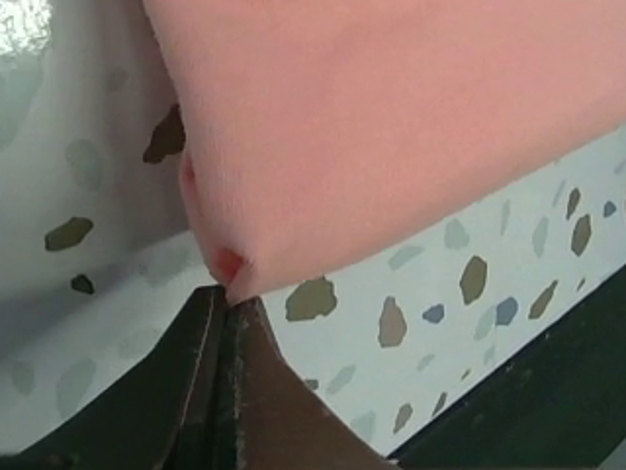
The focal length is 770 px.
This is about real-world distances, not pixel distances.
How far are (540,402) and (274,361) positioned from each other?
25.6 cm

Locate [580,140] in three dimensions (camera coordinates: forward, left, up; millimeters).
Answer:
(214, -74, 27)

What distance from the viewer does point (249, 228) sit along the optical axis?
0.137m

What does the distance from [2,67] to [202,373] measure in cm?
6.7

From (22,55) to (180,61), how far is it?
0.028 metres

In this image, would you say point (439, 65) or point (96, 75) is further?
point (439, 65)

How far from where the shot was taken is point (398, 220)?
0.165 m

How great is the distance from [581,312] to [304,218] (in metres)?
0.223

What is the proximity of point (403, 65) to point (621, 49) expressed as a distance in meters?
0.089

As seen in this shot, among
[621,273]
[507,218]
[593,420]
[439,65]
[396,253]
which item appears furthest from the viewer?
[593,420]

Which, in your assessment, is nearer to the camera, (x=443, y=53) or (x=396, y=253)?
(x=443, y=53)

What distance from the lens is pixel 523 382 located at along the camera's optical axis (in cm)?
31.5

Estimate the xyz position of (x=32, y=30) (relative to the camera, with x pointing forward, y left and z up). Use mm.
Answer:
(128, 49, 36)

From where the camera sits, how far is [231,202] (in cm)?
13.5

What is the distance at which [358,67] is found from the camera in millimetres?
151

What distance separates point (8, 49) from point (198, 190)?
4.1cm

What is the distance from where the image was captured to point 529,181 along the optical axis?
26.5cm

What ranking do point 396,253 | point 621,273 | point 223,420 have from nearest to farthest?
point 223,420 < point 396,253 < point 621,273

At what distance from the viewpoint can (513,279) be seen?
0.928ft

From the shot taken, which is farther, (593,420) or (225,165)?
(593,420)

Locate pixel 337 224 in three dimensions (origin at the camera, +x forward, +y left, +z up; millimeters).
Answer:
(151, -5, 2)

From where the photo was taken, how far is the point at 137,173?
0.154 m

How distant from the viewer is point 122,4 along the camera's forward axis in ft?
0.451
